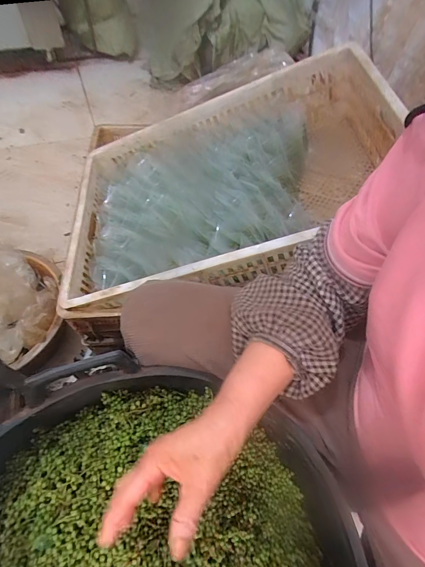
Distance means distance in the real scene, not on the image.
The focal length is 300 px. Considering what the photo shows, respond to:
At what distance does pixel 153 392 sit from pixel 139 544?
0.161 meters

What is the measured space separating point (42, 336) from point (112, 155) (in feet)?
1.542

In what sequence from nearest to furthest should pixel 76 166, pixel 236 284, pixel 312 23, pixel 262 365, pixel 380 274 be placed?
pixel 380 274 → pixel 262 365 → pixel 236 284 → pixel 76 166 → pixel 312 23

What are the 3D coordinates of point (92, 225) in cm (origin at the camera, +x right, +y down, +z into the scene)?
(-27.2, -13.1, 69.3)

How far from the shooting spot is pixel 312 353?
1.017 feet

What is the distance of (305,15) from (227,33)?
1.060 feet

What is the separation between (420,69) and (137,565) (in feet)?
4.256

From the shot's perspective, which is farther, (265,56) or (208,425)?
(265,56)

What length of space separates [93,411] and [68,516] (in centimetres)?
12.6

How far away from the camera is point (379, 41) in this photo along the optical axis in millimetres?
989

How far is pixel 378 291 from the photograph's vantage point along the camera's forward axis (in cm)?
25.5

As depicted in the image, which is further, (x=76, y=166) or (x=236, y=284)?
(x=76, y=166)

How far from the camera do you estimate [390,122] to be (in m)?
0.522

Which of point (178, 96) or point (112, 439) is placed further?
point (178, 96)

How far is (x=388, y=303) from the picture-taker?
24.4 centimetres

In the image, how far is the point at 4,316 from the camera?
69.4 centimetres

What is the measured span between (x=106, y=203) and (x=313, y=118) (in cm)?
52.9

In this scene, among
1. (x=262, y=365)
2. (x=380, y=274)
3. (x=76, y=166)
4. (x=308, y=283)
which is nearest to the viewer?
(x=380, y=274)

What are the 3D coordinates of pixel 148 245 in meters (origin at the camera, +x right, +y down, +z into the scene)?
(-0.130, -0.078, 0.620)

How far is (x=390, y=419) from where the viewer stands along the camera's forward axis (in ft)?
0.896

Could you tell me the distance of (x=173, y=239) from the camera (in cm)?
60.8

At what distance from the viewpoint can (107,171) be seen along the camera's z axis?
801 millimetres

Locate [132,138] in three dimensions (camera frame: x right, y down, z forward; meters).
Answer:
(-0.197, -0.354, 0.745)
